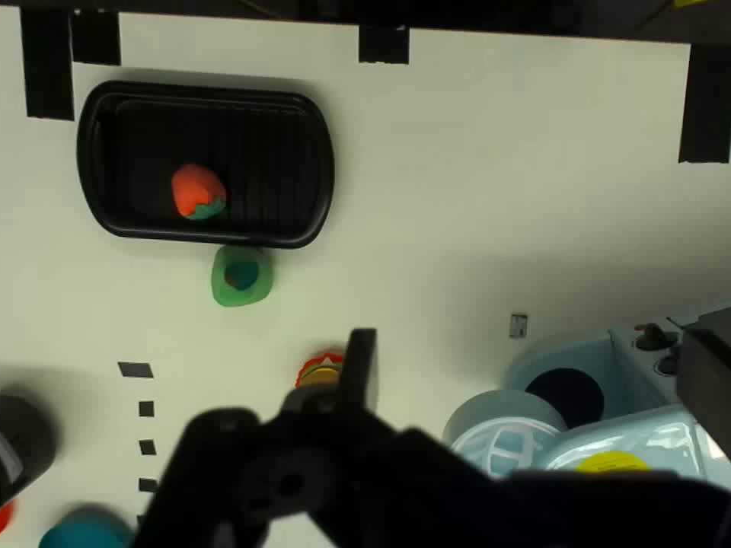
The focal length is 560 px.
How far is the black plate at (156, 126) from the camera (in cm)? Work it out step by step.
Actual size ≈ 26.0 cm
Edge pixels: (76, 155), (332, 173)
Size in pixels = √((332 - 76)² + (173 - 155)²) = 257 px
Depth = focal length × actual size / size in pixels = 560 × 26.0 / 257 = 56.7 cm
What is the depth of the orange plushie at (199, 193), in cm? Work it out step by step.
Actual size ≈ 5.4 cm
Edge pixels: (199, 165), (199, 219)
Size in pixels = 219 - 165 = 54 px
Depth = focal length × actual size / size in pixels = 560 × 5.4 / 54 = 56.0 cm
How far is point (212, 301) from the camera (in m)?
0.62
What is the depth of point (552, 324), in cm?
60.6
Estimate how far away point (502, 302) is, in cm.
60.3
